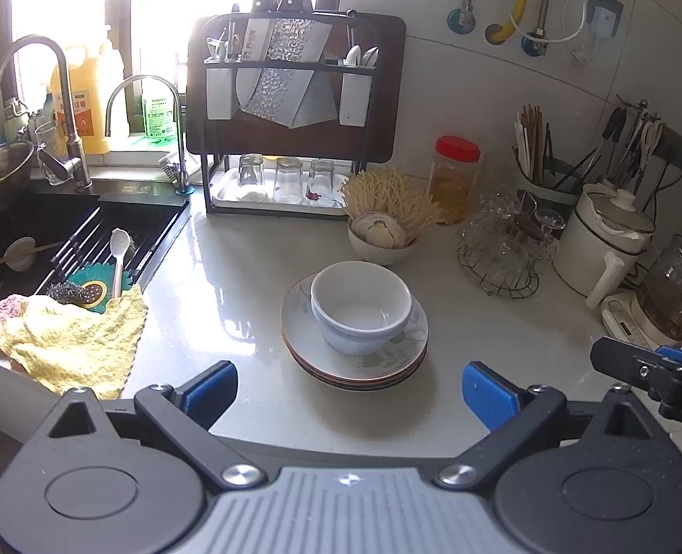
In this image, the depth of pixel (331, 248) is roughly 25 inches.
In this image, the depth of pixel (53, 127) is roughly 25 inches.
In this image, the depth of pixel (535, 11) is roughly 20 inches.
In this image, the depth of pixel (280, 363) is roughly 18 inches.
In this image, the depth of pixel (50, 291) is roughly 21 inches.
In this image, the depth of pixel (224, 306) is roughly 20 inches.
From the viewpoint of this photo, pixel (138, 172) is 31 inches away.
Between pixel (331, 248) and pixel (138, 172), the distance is 21 inches.
